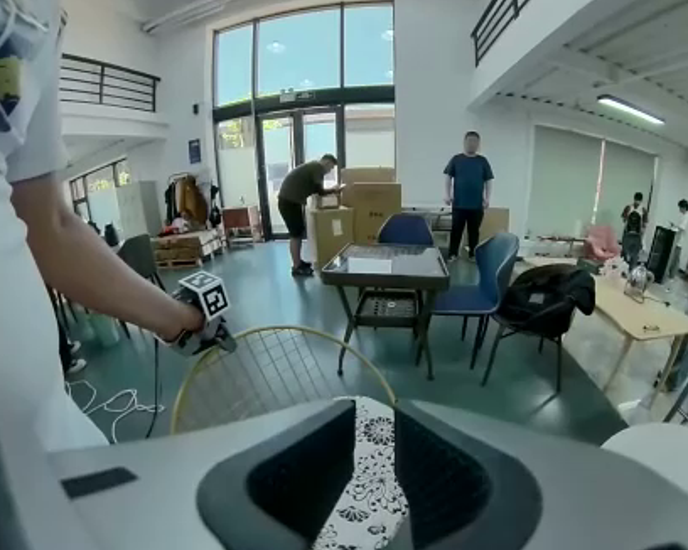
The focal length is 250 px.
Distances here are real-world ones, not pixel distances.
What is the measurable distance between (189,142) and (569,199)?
7.300 m

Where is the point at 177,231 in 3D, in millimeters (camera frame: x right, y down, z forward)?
(-2970, -783, 4262)

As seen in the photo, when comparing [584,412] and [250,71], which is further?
[250,71]

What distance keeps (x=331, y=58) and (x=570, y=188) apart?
4.876 m

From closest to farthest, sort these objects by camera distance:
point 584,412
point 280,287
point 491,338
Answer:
1. point 584,412
2. point 491,338
3. point 280,287

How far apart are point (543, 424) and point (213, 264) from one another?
4.493 meters

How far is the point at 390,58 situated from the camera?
3.608 meters

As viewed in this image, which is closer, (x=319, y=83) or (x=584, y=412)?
(x=584, y=412)

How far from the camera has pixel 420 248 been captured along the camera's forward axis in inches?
65.23

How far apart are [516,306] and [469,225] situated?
2459 mm

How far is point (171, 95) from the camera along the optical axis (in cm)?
424.6

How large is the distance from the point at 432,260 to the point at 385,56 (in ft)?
13.925

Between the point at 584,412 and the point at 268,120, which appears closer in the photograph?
the point at 584,412

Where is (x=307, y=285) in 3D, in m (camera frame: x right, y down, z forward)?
(-0.416, 0.124, 2.942)

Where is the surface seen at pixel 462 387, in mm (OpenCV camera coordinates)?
(677, 648, 1303)

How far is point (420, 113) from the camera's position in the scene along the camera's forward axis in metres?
3.690

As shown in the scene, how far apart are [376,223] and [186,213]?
3.589 metres

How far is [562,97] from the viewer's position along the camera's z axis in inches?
109.52

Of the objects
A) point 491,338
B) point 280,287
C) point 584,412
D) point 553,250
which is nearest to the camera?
point 584,412

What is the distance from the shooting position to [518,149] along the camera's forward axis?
3.552 metres

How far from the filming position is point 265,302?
2602 millimetres

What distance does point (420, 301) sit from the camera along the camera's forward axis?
161.7 cm

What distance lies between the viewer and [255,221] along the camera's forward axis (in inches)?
193.94
